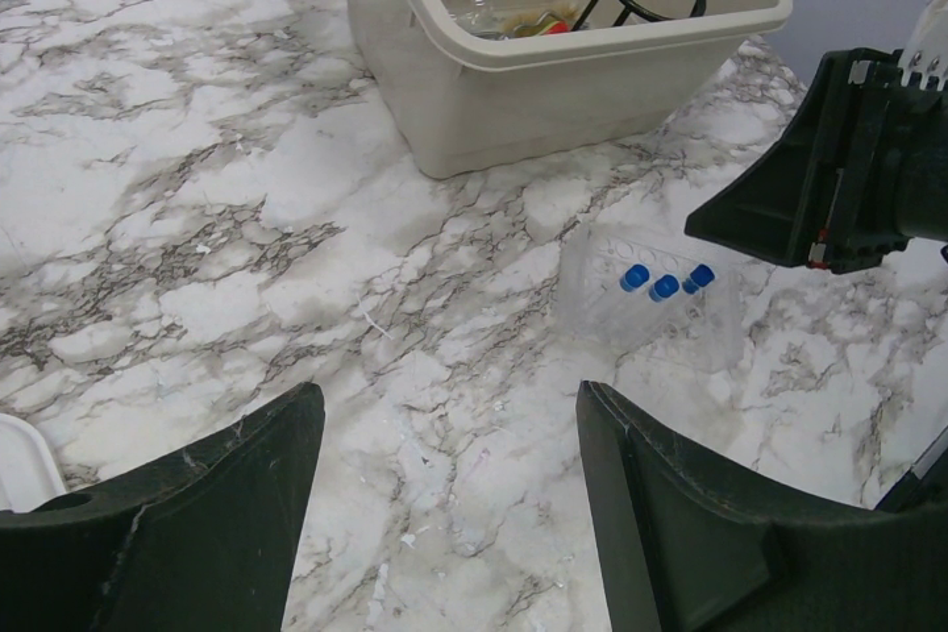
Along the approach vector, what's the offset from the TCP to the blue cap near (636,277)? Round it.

16cm.

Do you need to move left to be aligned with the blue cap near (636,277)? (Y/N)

N.

